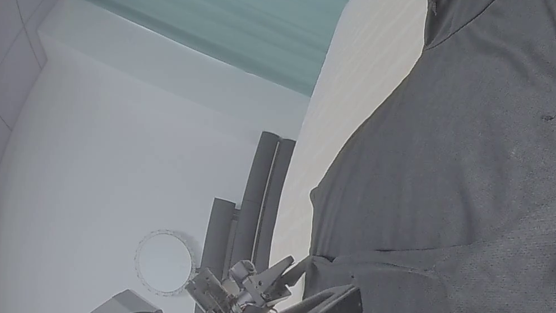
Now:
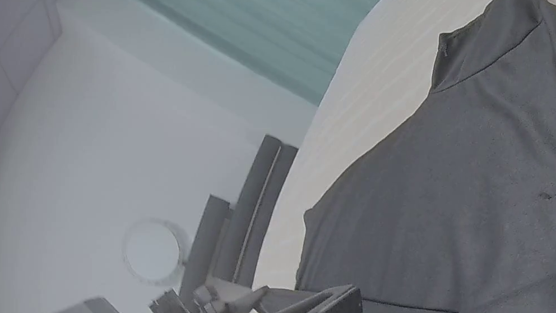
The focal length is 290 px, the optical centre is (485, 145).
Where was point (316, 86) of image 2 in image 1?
[307, 76]
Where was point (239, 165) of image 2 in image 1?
[239, 164]
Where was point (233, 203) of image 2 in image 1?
[238, 204]
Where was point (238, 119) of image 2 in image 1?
[233, 119]
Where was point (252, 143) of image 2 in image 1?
[250, 142]
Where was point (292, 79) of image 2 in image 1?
[283, 73]
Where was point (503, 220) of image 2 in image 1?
[508, 148]
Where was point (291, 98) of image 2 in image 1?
[284, 92]
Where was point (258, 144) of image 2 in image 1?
[256, 142]
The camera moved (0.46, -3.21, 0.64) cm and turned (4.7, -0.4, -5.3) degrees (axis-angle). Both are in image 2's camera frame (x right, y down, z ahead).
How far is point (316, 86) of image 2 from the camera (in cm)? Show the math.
Same point in image 1: (307, 76)
Lens distortion: too large to triangulate
Depth by eye ≈ 233.5 cm
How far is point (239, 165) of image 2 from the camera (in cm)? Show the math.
Same point in image 1: (239, 164)
Lens distortion: too large to triangulate
Depth by eye ≈ 186.4 cm
